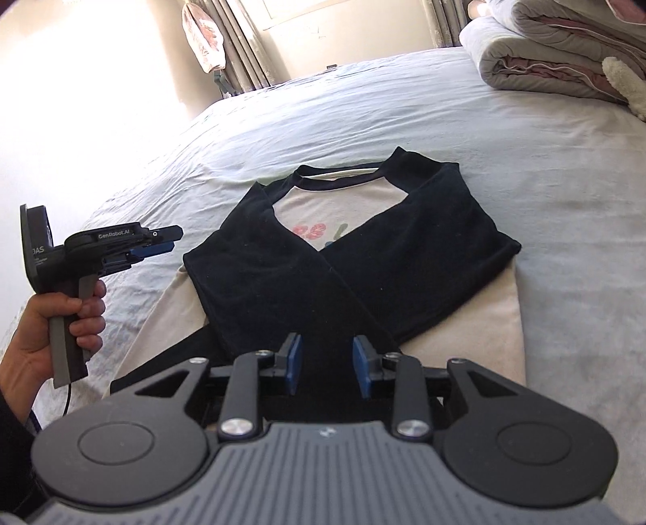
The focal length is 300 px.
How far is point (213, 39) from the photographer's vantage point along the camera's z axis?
1.760 meters

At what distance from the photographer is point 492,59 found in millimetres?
443

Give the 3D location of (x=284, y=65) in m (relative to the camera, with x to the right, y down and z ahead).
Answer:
(-0.351, -1.753, 2.144)

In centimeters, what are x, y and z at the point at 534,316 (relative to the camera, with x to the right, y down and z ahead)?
(15.1, 3.5, 17.7)

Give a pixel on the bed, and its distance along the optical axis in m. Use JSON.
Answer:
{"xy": [525, 133], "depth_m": 0.338}

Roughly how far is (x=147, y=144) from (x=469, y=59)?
2016 millimetres

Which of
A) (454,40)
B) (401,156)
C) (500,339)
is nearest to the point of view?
(500,339)

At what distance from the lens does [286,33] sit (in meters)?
1.922

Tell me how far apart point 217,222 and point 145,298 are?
0.161m

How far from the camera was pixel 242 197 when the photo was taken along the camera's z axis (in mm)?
466

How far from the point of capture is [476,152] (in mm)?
344

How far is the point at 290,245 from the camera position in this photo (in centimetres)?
31.4

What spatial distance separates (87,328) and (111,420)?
0.262 meters

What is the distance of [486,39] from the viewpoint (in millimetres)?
449

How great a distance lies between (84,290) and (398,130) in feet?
1.657

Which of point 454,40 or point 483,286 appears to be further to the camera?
point 454,40

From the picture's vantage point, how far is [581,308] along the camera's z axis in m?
0.162
